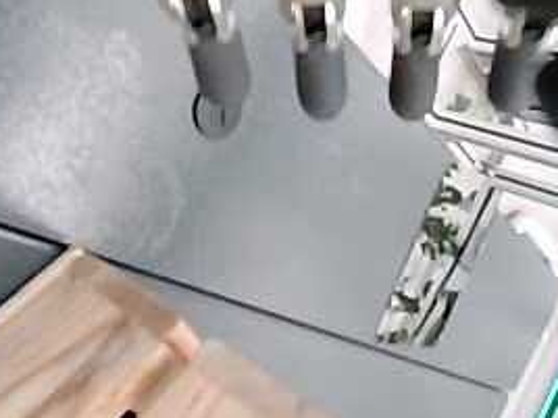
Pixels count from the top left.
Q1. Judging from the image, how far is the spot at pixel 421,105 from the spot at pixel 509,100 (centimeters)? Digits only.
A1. 3.7

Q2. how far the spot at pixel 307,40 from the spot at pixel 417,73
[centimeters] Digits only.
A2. 3.0

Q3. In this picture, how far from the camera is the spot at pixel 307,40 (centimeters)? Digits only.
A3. 17.8

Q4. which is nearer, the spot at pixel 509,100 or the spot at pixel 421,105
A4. spot at pixel 509,100

